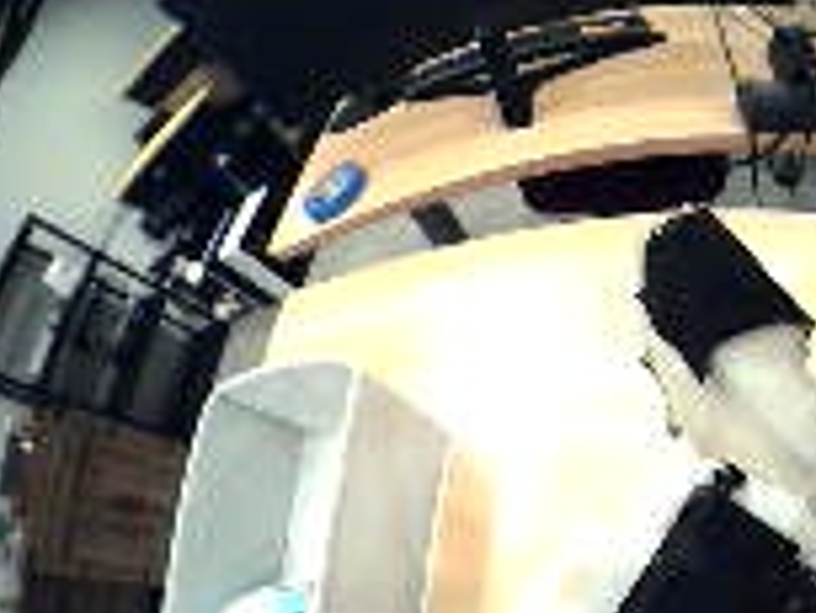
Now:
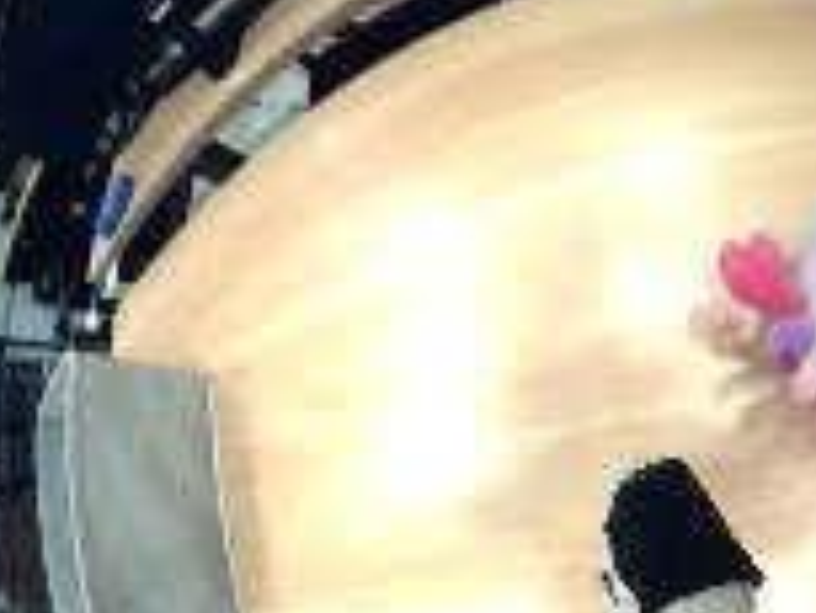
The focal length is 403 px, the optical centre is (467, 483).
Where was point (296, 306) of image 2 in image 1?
[582, 414]
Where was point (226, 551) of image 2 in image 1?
[420, 611]
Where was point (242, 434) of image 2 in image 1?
[480, 507]
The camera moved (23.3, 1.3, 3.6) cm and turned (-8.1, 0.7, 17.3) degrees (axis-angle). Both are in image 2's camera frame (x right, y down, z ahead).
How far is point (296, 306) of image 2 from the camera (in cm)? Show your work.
In image 1: (582, 414)
Lens distortion: too large to triangulate
Depth by eye ≈ 33.7 cm
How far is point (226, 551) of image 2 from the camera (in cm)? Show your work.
In image 1: (420, 611)
Lens distortion: too large to triangulate
Depth by eye ≈ 38.3 cm
